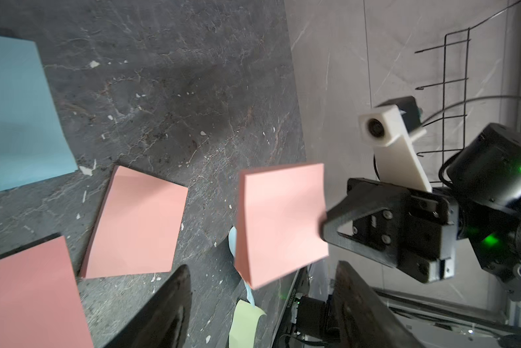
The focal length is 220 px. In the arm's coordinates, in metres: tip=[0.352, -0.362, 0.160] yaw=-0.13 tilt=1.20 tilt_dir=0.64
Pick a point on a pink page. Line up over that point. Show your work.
Pink page: pixel (136, 231)
Where the gripper would land: (97, 250)
Gap right in the picture ~ 0.027 m
Gap up in the picture ~ 0.011 m
Picture right, in the arm's axes = (cos(yaw), sin(yaw)) = (cos(-0.13), sin(-0.13)) = (0.992, -0.130)
Picture up, in the arm's axes = (-sin(yaw), cos(yaw)) = (0.130, 0.992)
Move = gap right * picture right + gap up * picture up = 0.027 * (0.992, -0.130) + 0.011 * (0.130, 0.992) = (0.028, 0.007) m
Target = tip + move = (0.352, -0.362) + (0.028, 0.007) = (0.380, -0.355) m
Distance to move = sqrt(0.028**2 + 0.007**2) = 0.029 m
Lined up before moving (within 0.02 m)? 0.029 >= 0.02, so no
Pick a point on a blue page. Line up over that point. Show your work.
Blue page: pixel (9, 149)
Where the gripper would land: (97, 250)
Gap right in the picture ~ -0.057 m
Gap up in the picture ~ 0.056 m
Picture right, in the arm's axes = (cos(yaw), sin(yaw)) = (cos(-0.13), sin(-0.13)) = (0.992, -0.130)
Picture up, in the arm's axes = (-sin(yaw), cos(yaw)) = (0.130, 0.992)
Move = gap right * picture right + gap up * picture up = -0.057 * (0.992, -0.130) + 0.056 * (0.130, 0.992) = (-0.049, 0.063) m
Target = tip + move = (0.352, -0.362) + (-0.049, 0.063) = (0.303, -0.299) m
Distance to move = sqrt((-0.049)**2 + 0.063**2) = 0.080 m
Lined up before moving (within 0.02 m)? 0.080 >= 0.02, so no
